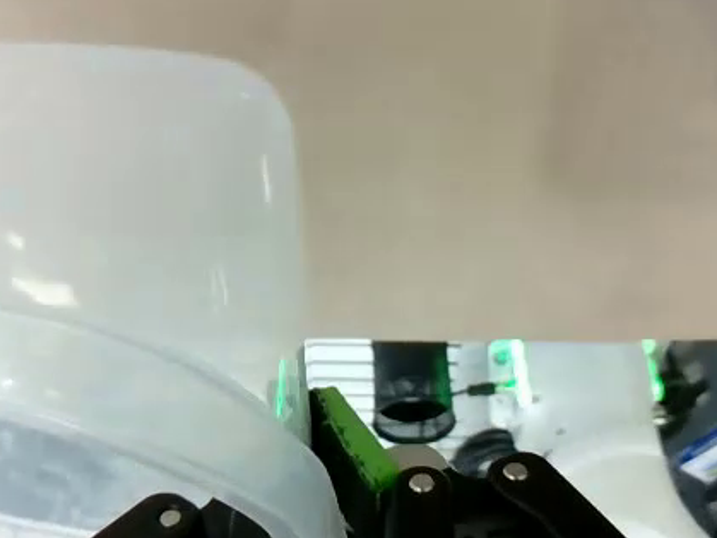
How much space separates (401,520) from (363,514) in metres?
0.014

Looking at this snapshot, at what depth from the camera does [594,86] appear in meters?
0.285

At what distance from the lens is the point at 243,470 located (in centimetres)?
9.5

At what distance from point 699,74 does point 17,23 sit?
0.341 metres

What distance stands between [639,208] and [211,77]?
0.246 m

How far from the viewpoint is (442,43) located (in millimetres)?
272

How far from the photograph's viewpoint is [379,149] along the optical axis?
31.2 centimetres

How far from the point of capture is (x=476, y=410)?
0.595 metres

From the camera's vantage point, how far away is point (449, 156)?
315mm

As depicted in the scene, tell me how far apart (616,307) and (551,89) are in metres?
0.174

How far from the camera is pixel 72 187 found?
0.880ft

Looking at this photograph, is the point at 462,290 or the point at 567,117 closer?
the point at 567,117

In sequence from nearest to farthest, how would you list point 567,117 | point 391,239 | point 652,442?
point 567,117 < point 391,239 < point 652,442

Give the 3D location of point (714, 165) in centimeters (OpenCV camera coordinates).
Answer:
(20.6, -5.9, 31.4)

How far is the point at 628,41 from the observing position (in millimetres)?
268

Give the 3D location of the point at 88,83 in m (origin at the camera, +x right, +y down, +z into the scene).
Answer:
(-0.124, -0.087, 0.260)

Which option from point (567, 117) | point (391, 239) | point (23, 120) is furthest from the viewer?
point (391, 239)

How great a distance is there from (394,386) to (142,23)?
423 millimetres

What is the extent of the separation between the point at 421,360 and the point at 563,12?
0.390 m

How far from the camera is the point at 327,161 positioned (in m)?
0.317

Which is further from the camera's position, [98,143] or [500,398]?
[500,398]

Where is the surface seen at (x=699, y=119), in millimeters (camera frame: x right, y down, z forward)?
(185, -80, 294)

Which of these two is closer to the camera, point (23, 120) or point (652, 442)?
point (23, 120)
